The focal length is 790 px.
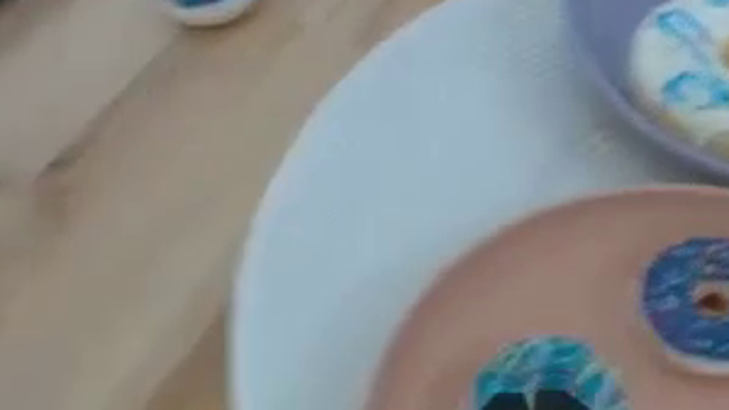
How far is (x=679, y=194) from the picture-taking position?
258 mm

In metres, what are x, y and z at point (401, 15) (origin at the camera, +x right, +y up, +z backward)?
(0.018, 0.085, -0.371)

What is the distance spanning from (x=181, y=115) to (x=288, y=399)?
0.143 meters

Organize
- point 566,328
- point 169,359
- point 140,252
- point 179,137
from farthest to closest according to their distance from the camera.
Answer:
point 179,137 > point 140,252 > point 169,359 > point 566,328

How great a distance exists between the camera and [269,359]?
26.4cm

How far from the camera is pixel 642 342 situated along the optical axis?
24.4 cm

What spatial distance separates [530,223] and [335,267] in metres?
0.072

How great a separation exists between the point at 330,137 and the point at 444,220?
2.45 inches

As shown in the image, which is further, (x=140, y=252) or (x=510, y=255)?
(x=140, y=252)

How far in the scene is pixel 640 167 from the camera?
297mm

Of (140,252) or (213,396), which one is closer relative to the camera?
(213,396)

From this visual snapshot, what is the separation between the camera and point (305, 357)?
0.862ft

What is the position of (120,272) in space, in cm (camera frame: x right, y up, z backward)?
(-8.7, -2.5, -29.7)

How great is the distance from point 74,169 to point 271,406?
0.139 m

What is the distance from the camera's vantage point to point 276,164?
12.66 inches

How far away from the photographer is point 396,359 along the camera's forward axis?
23.5 centimetres

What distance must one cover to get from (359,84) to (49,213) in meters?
0.131

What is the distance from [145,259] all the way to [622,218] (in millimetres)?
172

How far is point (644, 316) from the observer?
23.8 cm

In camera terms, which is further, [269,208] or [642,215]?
[269,208]

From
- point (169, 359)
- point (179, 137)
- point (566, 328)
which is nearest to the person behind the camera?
point (566, 328)

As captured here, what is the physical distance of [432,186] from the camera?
30.2 centimetres

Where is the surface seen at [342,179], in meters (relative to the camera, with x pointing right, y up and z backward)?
(-0.008, 0.009, -0.310)
